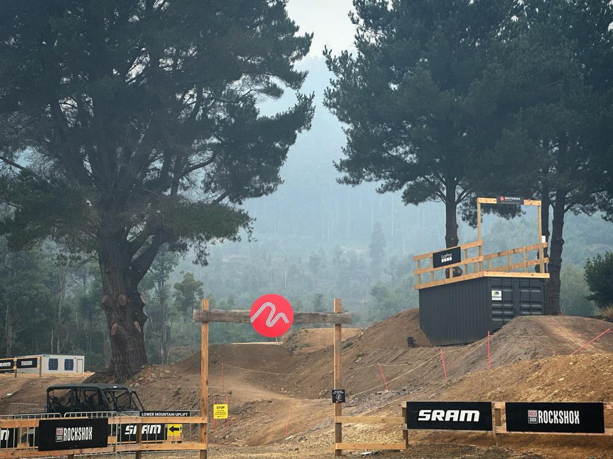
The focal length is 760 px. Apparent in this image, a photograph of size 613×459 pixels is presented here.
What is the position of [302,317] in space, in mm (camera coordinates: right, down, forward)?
(-123, 2404, 20859)

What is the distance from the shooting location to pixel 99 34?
4072 centimetres

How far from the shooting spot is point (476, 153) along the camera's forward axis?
142 ft

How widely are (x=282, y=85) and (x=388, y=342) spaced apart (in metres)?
22.1

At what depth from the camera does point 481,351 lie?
28844 mm

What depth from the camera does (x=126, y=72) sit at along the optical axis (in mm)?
44094

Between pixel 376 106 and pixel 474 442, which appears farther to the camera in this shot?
pixel 376 106

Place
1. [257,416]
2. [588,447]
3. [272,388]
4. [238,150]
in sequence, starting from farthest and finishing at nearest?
[238,150] > [272,388] > [257,416] > [588,447]

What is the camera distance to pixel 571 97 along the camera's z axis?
4300cm

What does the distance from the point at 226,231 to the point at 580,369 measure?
944 inches

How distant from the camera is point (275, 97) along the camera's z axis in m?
49.5

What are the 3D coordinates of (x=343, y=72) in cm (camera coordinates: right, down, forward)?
(239, -1025, 4947)

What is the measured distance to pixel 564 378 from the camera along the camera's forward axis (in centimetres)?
2031

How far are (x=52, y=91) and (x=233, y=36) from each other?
1049 centimetres

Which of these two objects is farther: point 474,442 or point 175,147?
point 175,147

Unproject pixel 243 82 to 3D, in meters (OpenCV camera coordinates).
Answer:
(-3.97, -9.33, 48.31)

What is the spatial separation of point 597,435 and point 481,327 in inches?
626

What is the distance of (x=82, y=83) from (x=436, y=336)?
23478 millimetres

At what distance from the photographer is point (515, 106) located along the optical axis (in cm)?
4503

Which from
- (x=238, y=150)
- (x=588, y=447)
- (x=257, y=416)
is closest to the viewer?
(x=588, y=447)

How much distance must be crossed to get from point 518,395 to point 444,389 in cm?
505

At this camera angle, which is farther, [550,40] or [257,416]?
[550,40]

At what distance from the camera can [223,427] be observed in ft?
103
